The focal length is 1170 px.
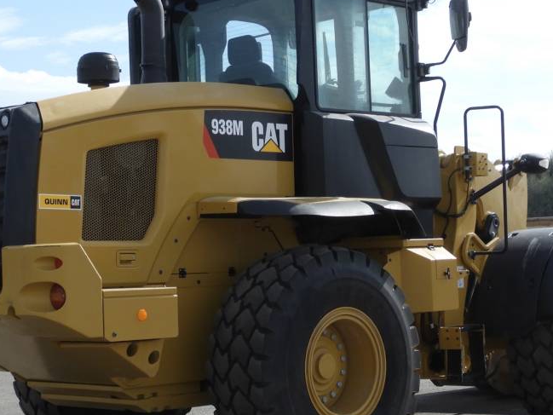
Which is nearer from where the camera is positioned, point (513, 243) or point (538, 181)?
point (513, 243)

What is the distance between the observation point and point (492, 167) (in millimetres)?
9298

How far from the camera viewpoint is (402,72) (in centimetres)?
836

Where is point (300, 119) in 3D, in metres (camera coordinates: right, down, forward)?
(0.15, -0.56, 7.50)

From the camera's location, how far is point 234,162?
7.05m

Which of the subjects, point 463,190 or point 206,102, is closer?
point 206,102

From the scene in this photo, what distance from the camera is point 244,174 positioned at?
23.3ft

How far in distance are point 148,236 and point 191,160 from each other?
0.53 metres

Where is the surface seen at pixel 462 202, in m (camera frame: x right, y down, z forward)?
(1.40, -0.04, 8.88)

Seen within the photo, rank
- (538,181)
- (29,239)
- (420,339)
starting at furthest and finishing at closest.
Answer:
(538,181) → (420,339) → (29,239)

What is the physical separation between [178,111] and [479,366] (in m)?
3.30

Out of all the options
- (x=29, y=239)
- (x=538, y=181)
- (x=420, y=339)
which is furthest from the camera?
(x=538, y=181)

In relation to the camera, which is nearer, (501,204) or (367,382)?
(367,382)

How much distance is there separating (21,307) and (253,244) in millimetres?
1724

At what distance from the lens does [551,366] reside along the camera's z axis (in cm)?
844

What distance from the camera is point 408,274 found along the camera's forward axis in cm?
780

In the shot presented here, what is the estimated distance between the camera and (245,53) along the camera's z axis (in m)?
7.92

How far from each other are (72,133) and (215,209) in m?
0.93

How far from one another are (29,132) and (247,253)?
1584 millimetres

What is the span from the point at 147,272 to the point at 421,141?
2539mm

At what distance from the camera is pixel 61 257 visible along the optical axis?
593cm

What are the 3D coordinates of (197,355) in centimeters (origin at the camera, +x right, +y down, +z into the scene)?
(-47, 88, 688)

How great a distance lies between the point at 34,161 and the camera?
20.7 ft
